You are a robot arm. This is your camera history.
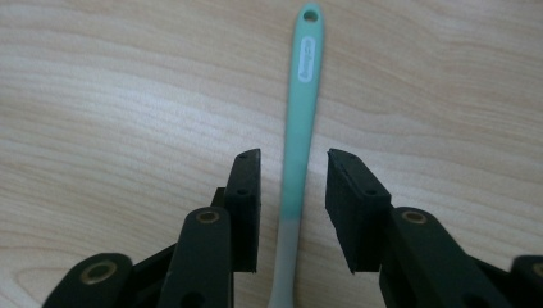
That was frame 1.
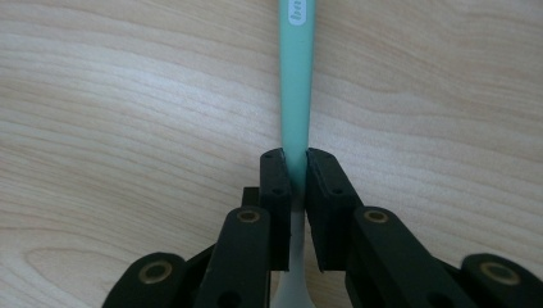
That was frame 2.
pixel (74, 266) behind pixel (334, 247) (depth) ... 4.9 cm.
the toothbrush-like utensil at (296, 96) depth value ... 8.7 cm.
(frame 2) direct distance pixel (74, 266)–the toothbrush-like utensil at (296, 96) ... 12.7 cm.
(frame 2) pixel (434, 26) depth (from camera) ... 13.5 cm.
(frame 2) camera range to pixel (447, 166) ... 12.9 cm.
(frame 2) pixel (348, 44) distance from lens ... 13.5 cm.
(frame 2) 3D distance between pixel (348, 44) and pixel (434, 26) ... 4.3 cm.
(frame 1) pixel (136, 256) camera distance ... 12.7 cm.
